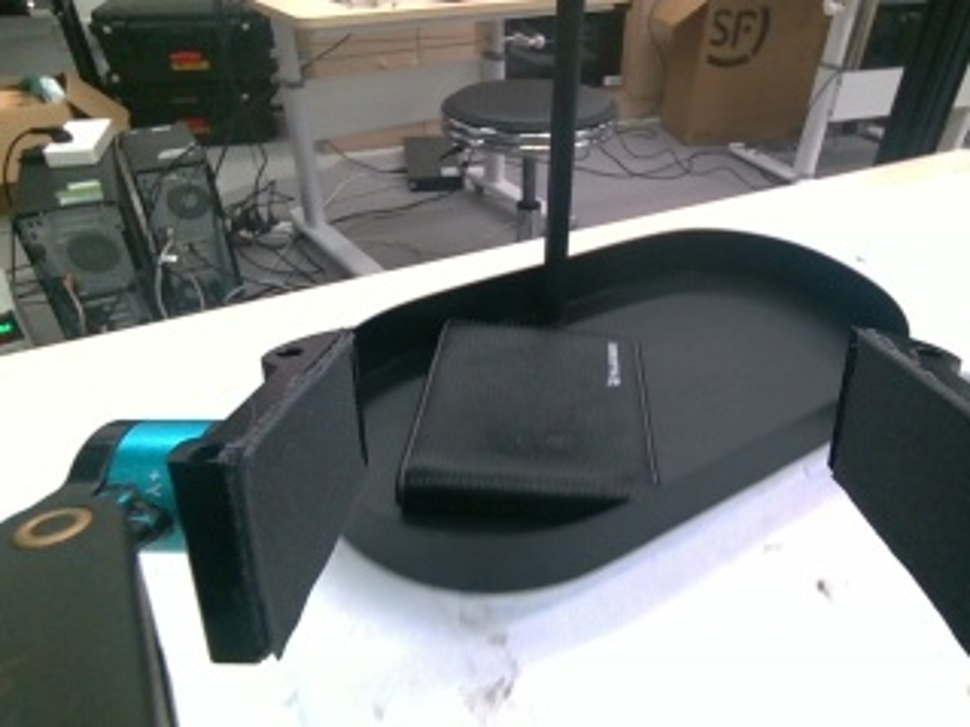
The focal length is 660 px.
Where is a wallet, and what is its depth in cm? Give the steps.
Location: (536, 409)
Edge pixels: (419, 415), (649, 429)
Apparent size = sqrt((649 - 419)**2 + (429 - 415)**2) = 230 px
Real size ~ 9.5 cm
Depth = focal length * real size / apparent size = 660 * 9.5 / 230 = 27.3 cm
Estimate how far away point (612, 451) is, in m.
0.26
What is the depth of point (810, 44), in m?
2.34
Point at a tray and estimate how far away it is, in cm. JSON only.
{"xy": [764, 348], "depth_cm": 34.9}
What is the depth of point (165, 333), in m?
0.35
